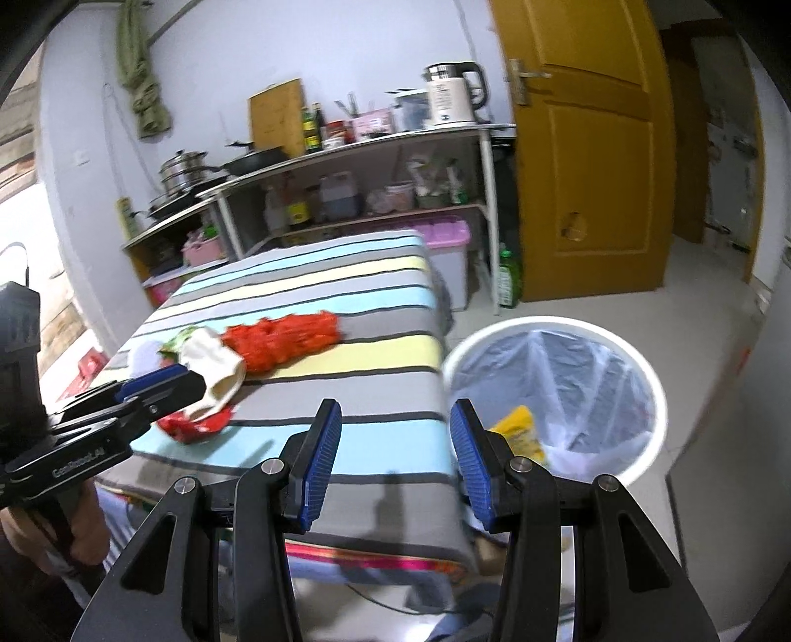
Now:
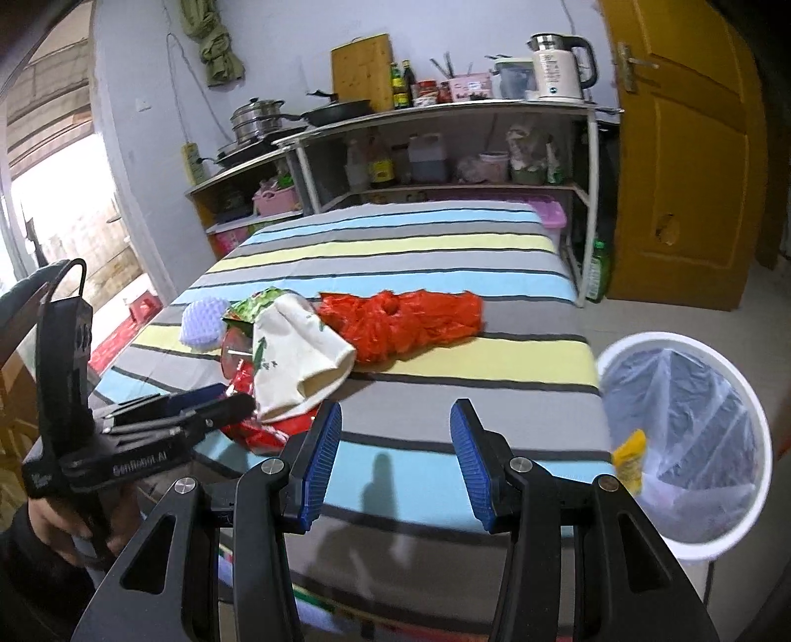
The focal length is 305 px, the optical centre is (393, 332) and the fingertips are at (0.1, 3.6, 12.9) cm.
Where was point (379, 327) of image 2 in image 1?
[260, 344]
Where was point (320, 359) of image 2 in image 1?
[223, 371]
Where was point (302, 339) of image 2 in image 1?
[212, 359]
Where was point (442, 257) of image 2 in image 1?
[326, 287]
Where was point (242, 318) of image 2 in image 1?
[172, 350]
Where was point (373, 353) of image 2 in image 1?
[258, 363]
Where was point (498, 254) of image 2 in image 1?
[371, 278]
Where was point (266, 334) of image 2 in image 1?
[189, 359]
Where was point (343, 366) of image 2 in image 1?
[238, 373]
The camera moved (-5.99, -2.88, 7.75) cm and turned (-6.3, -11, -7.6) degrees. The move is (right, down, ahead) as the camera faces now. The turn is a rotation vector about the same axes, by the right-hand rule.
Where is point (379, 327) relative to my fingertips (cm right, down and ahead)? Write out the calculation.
Same point in image 1: (260, 344)
Lens distortion: too large to triangulate
Depth by eye ~ 20.4 cm
Right of the camera = (x - centre x) * depth / focal length = (379 - 393) * 20.4 / 305 = -0.9 cm
Down from the camera = (y - centre y) * depth / focal length = (327 - 332) * 20.4 / 305 = -0.3 cm
Offset = (right, down, depth) - fingertips = (-0.9, -0.3, 20.4) - (0.1, 3.6, 12.9) = (-1.0, -3.9, 7.5) cm
Is that point where the fingertips would close? no
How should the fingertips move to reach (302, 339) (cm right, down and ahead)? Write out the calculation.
Same point in image 1: (212, 359)
Lens distortion: large, but it has little effect on this depth
Without the rotation = (212, 359) rotated by (6.3, 11, 7.6) degrees = (284, 306)
Disparity in y = 306 - 339 = -33 px
Pixels from centre = 306 - 332 = -26 px
Depth = (focal length * move down - pixels from centre * move ahead) / disparity = (305 * (-2.88) - (-26) * 7.75) / (-33) = (-878.4 - (-201.5)) / (-33) = -676.9 / (-33) = 20.5 cm
Right of the camera ~ -6.3 cm
Down from the camera ~ 0.5 cm
Offset = (right, down, depth) - fingertips = (-6.3, 0.5, 20.5) - (0.1, 3.6, 12.9) = (-6.4, -3.1, 7.6) cm
Is that point where the fingertips would close? no
